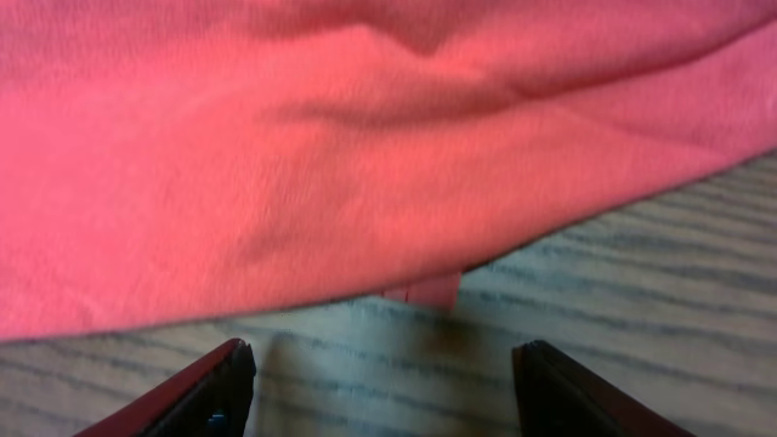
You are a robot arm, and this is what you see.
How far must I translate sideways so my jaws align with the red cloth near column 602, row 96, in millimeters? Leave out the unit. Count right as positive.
+59

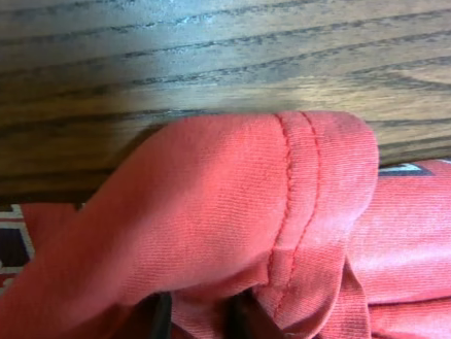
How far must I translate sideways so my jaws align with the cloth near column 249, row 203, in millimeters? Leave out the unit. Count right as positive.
+13

